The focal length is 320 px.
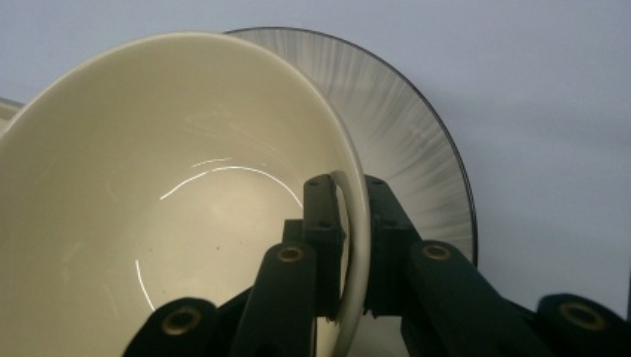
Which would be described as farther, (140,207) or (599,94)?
(140,207)

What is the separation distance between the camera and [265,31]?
5.88 inches

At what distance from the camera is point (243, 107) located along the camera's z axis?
131 millimetres

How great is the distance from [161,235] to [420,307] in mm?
150

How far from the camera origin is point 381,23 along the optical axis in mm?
173

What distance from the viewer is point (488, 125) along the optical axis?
0.486 ft

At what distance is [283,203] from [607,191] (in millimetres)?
141

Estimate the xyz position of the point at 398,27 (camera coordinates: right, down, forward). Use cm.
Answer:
(4.4, -8.0, 17.0)

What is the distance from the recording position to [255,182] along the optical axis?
0.170m

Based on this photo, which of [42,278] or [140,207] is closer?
[42,278]

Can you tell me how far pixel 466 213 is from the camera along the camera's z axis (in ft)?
0.423

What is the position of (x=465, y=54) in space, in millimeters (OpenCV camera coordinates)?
(74, -61, 158)

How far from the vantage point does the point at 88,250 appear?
0.156 meters

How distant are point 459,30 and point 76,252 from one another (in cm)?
21.5

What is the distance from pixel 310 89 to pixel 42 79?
22.7cm

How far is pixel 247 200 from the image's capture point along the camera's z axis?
6.65 inches

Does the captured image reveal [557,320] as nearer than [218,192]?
Yes
